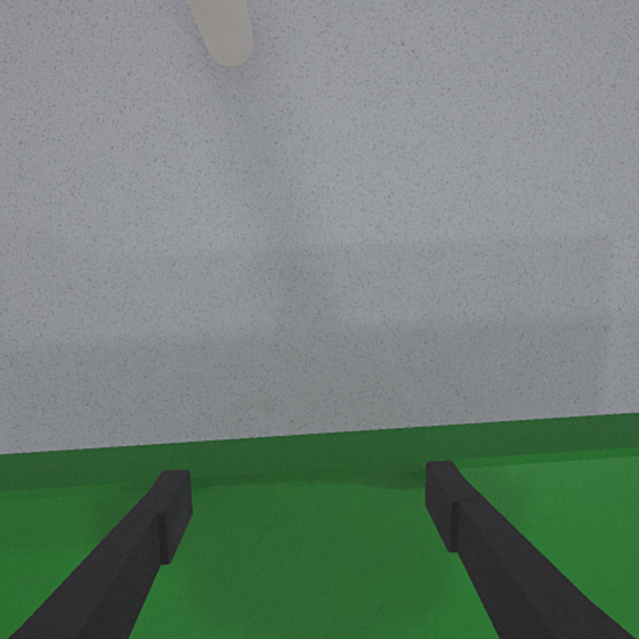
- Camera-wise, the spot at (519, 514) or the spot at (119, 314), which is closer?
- The spot at (519, 514)
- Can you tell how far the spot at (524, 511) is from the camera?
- About 123 millimetres
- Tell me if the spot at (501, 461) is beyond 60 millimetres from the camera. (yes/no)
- Yes
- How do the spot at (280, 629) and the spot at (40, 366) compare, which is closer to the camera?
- The spot at (280, 629)
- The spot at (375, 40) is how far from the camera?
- About 755 millimetres
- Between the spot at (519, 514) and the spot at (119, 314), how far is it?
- About 835 millimetres
